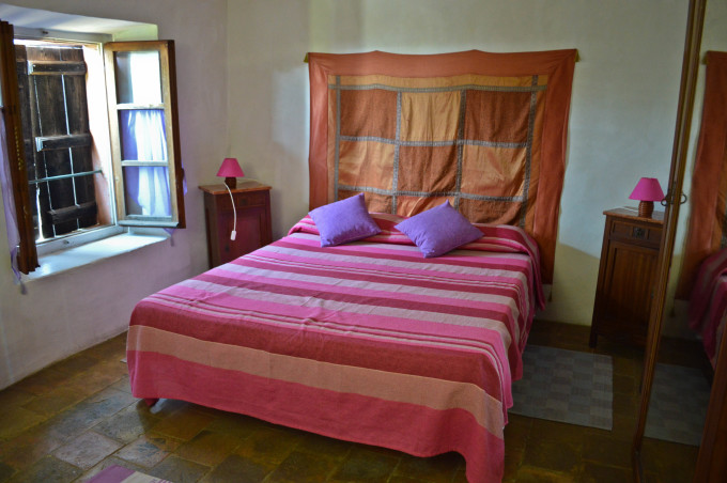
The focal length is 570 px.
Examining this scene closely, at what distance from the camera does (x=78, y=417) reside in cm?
295

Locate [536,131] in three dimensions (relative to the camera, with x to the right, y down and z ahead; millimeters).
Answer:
(1234, -783, 4098)

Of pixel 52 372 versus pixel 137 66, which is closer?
pixel 52 372

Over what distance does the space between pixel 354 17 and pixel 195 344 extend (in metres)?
2.85

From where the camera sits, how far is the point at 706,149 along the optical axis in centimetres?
188

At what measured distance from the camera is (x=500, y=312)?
286cm

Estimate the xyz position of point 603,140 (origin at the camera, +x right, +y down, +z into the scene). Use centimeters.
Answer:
(166, -70, 396)

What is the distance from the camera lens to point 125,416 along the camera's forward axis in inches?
117

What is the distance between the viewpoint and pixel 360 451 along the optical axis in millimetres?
2676

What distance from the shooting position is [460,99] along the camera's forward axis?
167 inches

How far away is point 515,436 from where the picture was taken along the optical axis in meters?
2.81

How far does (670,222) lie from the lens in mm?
2307

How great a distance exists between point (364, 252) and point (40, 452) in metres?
2.17

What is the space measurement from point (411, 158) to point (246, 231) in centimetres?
146

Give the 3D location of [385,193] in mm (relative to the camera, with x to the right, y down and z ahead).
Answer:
(174, -378, 4559)

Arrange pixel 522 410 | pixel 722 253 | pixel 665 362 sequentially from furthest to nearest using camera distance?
pixel 522 410 > pixel 665 362 > pixel 722 253

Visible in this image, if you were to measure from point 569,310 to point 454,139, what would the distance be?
1529 mm

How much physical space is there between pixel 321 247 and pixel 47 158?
1.92 meters

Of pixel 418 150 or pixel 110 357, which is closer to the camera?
pixel 110 357

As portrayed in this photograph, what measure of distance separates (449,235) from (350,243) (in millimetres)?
736

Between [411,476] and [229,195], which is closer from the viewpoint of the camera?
[411,476]

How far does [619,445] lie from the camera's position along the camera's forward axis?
275 centimetres

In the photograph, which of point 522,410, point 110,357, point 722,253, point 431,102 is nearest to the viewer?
point 722,253
